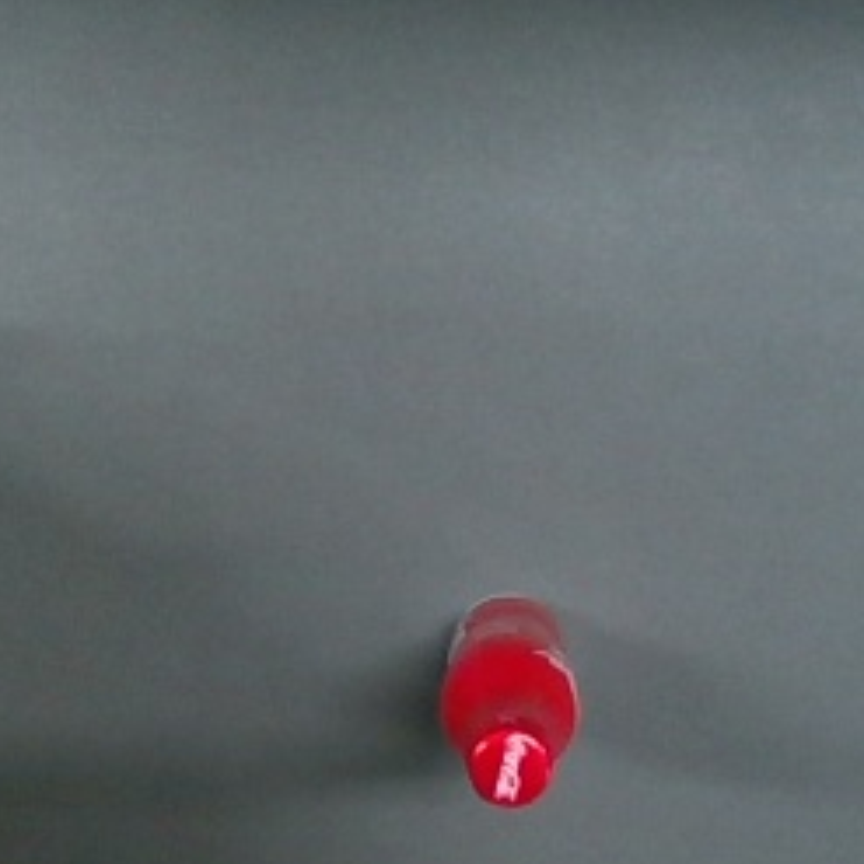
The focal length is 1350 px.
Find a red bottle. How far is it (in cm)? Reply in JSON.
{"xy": [505, 694], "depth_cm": 47.2}
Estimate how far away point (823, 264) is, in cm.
58.6
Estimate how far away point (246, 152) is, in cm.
59.2
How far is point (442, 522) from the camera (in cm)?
61.3
